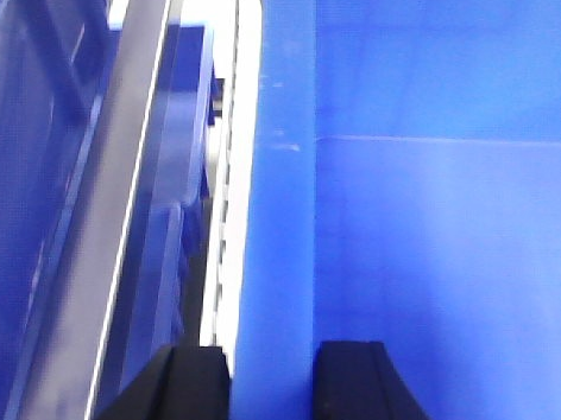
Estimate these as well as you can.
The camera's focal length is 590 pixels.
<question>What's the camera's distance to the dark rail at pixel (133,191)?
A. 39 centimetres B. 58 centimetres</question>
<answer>A</answer>
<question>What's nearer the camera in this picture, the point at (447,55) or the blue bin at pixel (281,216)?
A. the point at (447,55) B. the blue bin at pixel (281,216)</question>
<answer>B</answer>
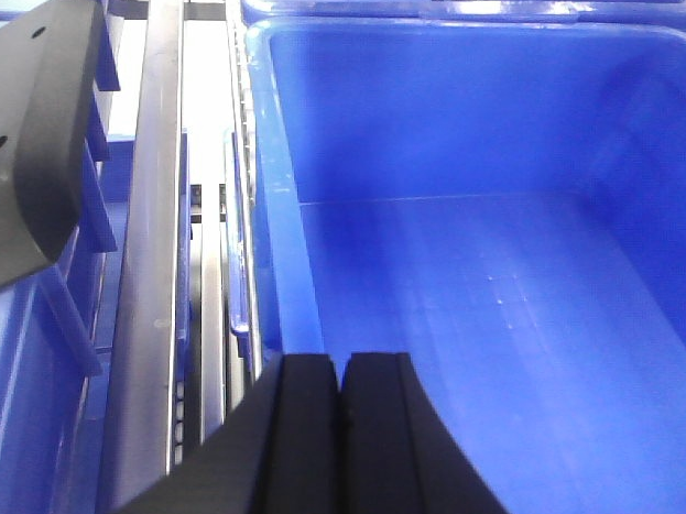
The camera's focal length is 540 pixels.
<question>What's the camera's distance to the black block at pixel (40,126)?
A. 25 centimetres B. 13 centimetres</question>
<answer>A</answer>
